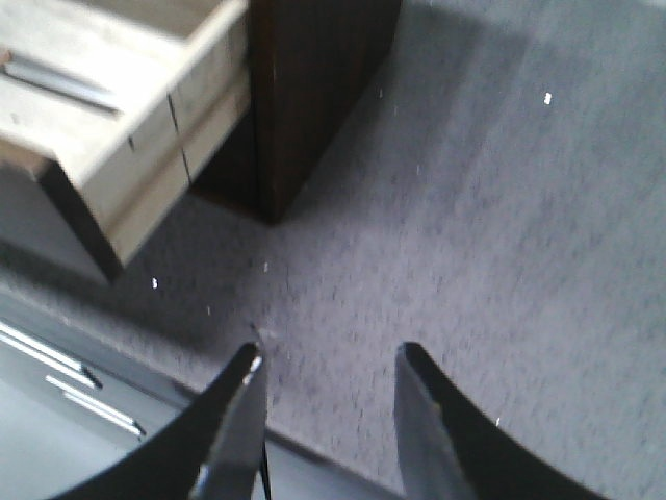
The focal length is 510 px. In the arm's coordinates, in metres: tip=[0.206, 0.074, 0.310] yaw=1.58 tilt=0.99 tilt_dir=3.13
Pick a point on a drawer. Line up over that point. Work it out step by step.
Drawer: pixel (111, 63)
Going straight down, the gripper lands: below the picture
Gap right in the picture ~ -0.116 m
Gap up in the picture ~ 0.199 m
Picture right, in the arm's axes = (cos(yaw), sin(yaw)) = (cos(1.58), sin(1.58)) = (-0.009, 1.000)
Picture up, in the arm's axes = (-sin(yaw), cos(yaw)) = (-1.000, -0.009)
Move = gap right * picture right + gap up * picture up = -0.116 * (-0.009, 1.000) + 0.199 * (-1.000, -0.009) = (-0.198, -0.118) m
Target = tip + move = (0.206, 0.074) + (-0.198, -0.118) = (0.008, -0.044) m
Distance to move = sqrt((-0.198)**2 + (-0.118)**2) = 0.230 m
Lined up before the move (within 0.02 m)? 0.230 >= 0.02, so no
